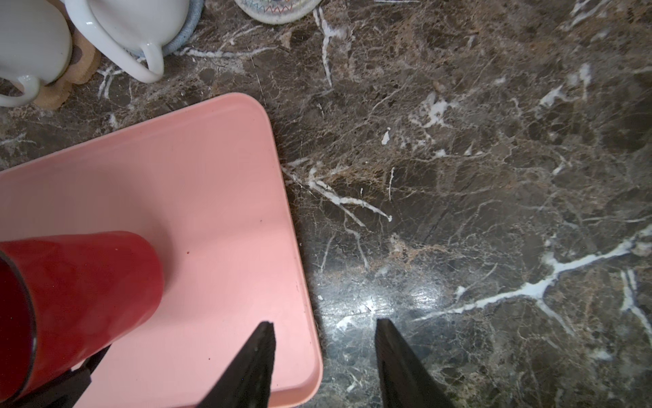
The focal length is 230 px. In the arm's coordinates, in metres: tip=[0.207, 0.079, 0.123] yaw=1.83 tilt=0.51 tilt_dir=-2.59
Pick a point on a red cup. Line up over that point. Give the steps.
Red cup: at (81, 283)
Spot straight below the gripper: (344, 262)
Offset right in the image: about -0.162 m
Offset up in the image: about 0.004 m
Image right, in the arm's axes = (cos(yaw), sin(yaw)) = (cos(1.83), sin(1.83)) = (-0.256, 0.967)
Image up, in the arm's axes = (-sin(yaw), cos(yaw)) = (-0.967, -0.256)
Move = offset right * image right + offset up * image up = -0.162 * (-0.256, 0.967) + 0.004 * (-0.967, -0.256) = (0.038, -0.158) m
New position = tip + move = (0.207, 0.079) + (0.038, -0.158) = (0.245, -0.079) m
Length of the move = sqrt(0.038^2 + (-0.158)^2) = 0.163 m
Already lined up (within 0.02 m)? 0.163 >= 0.02, so no
